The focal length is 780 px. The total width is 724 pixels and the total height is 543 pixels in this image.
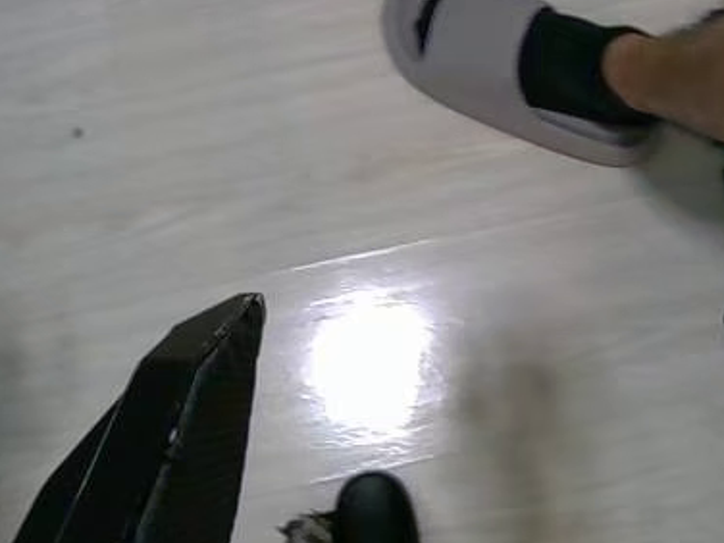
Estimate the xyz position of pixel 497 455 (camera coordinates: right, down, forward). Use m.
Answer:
(0.115, 0.154, 0.658)

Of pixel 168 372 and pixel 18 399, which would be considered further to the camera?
pixel 18 399

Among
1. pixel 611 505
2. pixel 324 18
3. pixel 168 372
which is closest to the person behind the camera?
pixel 168 372

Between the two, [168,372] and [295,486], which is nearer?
[168,372]

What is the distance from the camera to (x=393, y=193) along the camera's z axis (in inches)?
27.43

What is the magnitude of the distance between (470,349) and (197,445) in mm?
598

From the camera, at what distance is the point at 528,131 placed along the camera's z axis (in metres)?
0.678

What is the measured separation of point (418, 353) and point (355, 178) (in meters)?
0.166

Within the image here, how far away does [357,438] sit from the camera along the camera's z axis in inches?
26.36

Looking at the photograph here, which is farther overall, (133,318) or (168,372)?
(133,318)

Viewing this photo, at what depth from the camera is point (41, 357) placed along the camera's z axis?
0.709m

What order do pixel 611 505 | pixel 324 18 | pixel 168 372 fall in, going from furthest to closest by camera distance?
pixel 324 18
pixel 611 505
pixel 168 372

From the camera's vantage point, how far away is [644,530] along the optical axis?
0.642 m

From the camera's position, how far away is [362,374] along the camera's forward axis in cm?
67.6

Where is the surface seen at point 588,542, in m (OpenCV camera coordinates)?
(0.188, 0.224, 0.644)

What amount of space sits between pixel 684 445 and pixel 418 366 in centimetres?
23.5

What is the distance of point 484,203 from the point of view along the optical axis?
27.16 inches

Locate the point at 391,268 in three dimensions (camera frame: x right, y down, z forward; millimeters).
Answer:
(27, -3, 688)

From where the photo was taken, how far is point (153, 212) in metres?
0.716

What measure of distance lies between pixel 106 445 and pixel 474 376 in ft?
1.978

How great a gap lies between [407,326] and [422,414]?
2.99 inches

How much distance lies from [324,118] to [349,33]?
0.086 m

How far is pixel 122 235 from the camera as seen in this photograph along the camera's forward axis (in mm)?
716
